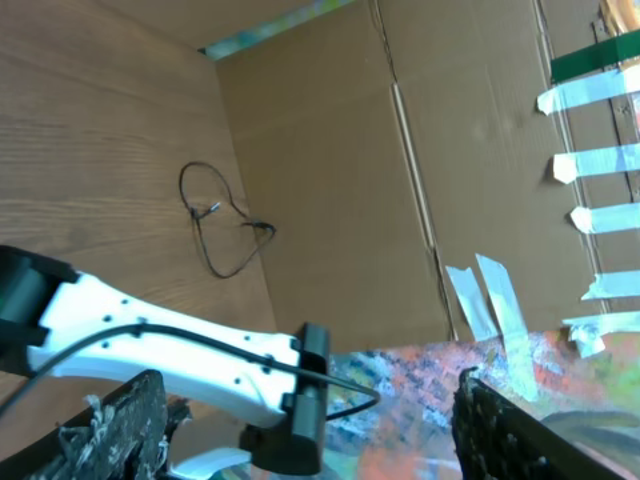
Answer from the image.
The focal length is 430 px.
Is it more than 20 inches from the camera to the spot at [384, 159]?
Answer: Yes.
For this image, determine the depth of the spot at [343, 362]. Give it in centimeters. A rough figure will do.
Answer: Its depth is about 111 centimeters.
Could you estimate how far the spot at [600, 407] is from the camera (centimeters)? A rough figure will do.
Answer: Around 92 centimeters.
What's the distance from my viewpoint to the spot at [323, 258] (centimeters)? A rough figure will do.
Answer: 109 centimeters or so.
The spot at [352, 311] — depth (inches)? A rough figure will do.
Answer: That's 43 inches.
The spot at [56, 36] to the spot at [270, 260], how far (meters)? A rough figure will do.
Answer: Around 0.66 meters, point to point.
